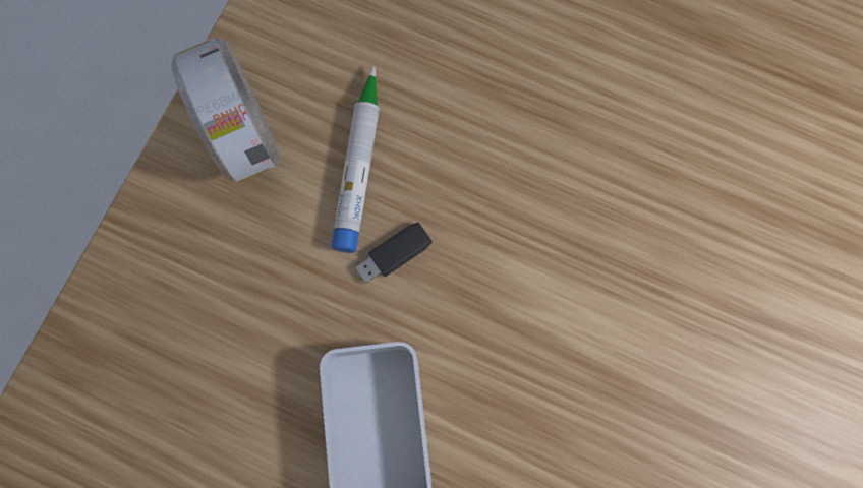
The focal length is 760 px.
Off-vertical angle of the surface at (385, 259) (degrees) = 90
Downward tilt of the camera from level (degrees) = 77
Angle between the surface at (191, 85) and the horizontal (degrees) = 2
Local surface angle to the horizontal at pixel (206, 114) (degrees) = 22
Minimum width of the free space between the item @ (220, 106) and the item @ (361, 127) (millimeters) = 41
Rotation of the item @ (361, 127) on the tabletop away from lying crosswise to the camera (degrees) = 82
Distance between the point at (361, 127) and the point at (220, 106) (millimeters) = 99
